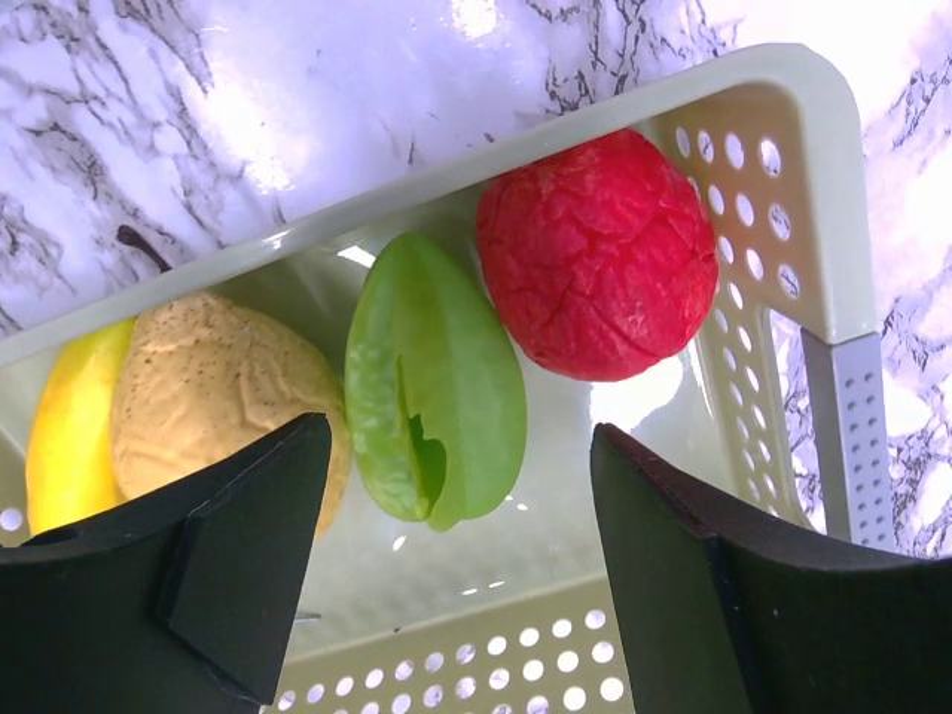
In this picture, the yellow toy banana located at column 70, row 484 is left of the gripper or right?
Confirmed: left.

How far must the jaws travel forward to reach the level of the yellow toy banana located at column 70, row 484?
Around 0.007 metres forward.

